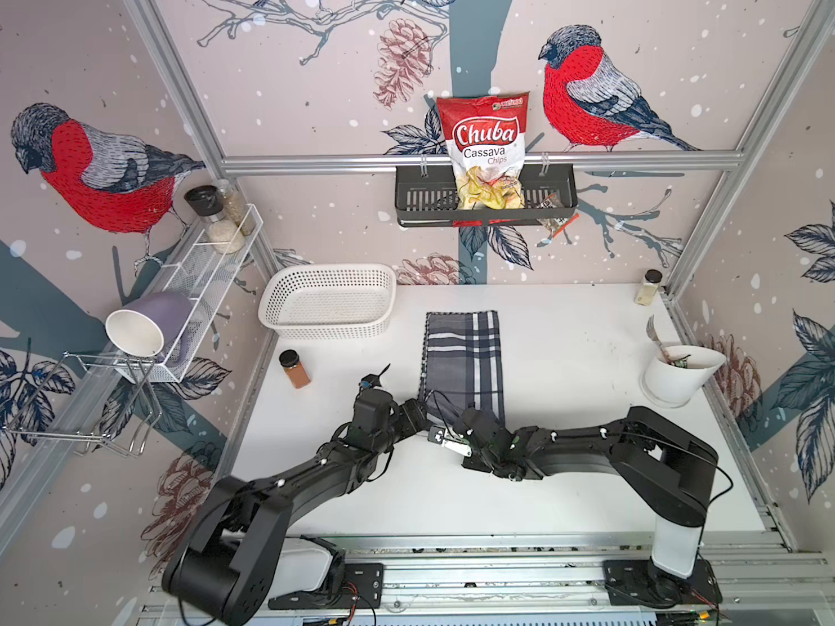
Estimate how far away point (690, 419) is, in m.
0.970
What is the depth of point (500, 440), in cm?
71.7
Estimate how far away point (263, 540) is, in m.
0.430
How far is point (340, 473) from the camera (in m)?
0.605
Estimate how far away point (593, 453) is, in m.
0.540
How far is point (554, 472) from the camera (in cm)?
62.9
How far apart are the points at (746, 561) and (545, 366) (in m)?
0.549
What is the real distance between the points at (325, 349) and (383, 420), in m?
0.456
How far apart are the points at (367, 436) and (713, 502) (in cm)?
51.0
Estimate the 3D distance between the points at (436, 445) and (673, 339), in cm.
74.0
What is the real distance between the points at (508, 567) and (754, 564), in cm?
47.3
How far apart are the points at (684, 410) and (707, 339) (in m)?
0.263
